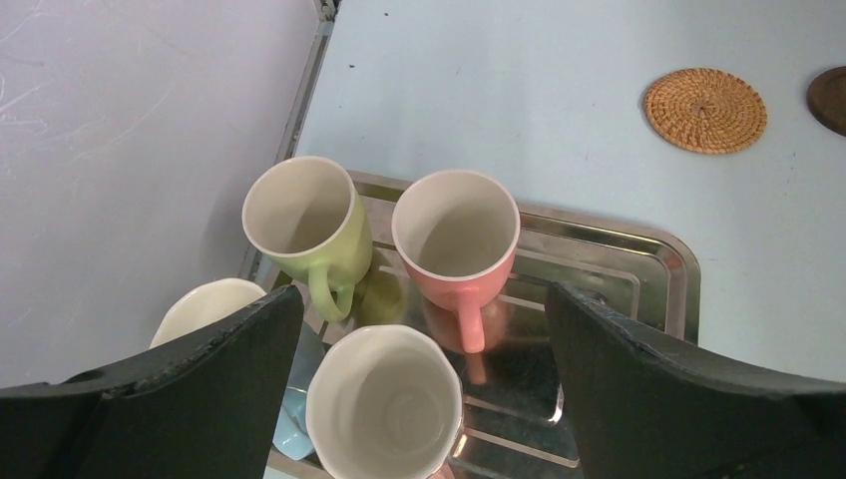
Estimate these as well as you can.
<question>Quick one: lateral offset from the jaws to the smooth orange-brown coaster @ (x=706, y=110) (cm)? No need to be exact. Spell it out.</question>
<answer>right: twenty-seven centimetres</answer>
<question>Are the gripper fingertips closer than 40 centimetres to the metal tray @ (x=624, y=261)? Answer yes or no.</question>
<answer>yes</answer>
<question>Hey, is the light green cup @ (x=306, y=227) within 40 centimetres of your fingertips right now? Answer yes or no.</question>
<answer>yes</answer>
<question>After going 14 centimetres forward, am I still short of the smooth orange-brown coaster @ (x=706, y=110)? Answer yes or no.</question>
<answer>yes</answer>
